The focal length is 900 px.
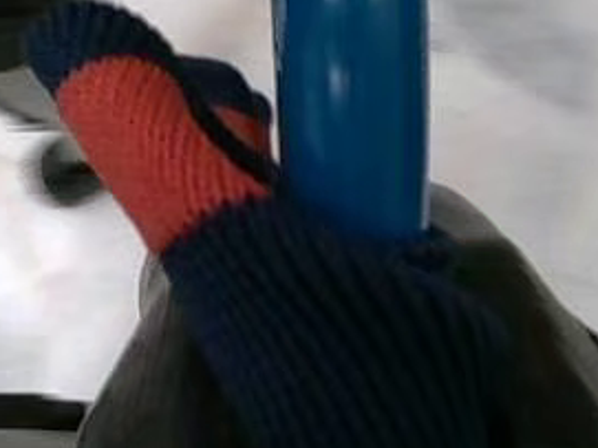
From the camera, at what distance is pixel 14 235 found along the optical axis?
31.35 inches

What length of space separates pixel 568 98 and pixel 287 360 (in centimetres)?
78.0

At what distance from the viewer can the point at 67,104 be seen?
2.71 inches

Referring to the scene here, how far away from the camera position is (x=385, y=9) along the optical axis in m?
0.064

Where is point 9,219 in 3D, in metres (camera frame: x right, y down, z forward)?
(-0.264, -0.004, 0.799)

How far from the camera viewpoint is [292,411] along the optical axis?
0.190ft

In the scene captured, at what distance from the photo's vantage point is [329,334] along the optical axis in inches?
2.30

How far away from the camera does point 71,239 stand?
78.8cm

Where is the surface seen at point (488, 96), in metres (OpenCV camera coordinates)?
(0.166, -0.113, 0.798)

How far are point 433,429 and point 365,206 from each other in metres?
0.017

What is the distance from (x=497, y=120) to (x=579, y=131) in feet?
0.229

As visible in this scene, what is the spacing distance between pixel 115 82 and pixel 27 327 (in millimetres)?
755

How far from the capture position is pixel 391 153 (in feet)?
0.214

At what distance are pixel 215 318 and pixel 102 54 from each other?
0.89 inches

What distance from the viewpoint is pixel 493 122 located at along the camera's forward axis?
2.598 feet

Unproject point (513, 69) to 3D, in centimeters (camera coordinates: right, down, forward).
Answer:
(18.8, -13.6, 80.1)

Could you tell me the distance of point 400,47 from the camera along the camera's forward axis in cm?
6.4
